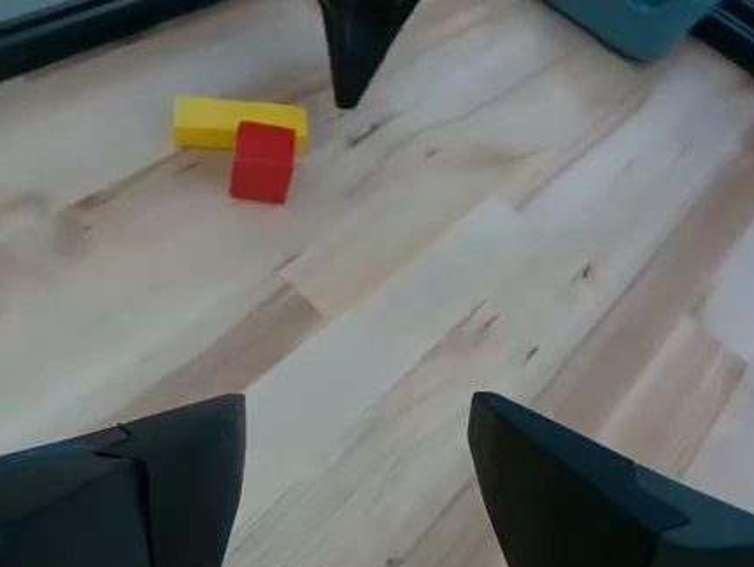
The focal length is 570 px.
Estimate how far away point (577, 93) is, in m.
0.422
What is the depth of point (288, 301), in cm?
28.5
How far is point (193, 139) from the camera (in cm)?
31.7
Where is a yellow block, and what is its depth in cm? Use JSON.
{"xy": [206, 116], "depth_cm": 31.3}
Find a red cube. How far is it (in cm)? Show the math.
Location: (260, 167)
Edges: (258, 201), (268, 126)
Size in pixels = √((268 − 258)² + (201 − 126)²) = 76 px
Real size ≈ 3.9 cm
Distance = focal length × real size ÷ size in pixels = 570 × 3.9 ÷ 76 = 29.2 cm
